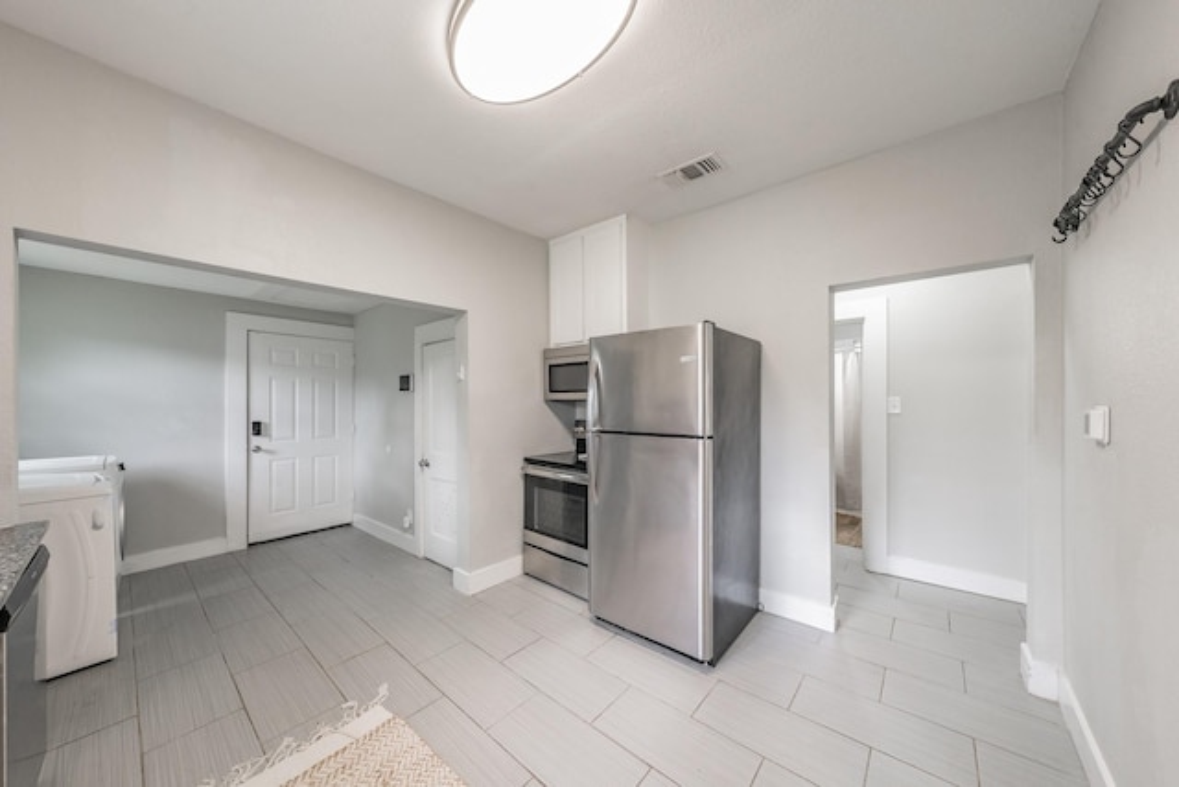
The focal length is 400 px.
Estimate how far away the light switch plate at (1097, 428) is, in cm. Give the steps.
Edges: (1099, 405), (1099, 445)
Real size ~ 12.9 cm
Size in pixels = 445 - 405 = 40 px
Depth = focal length * real size / size in pixels = 400 * 12.9 / 40 = 129.0 cm
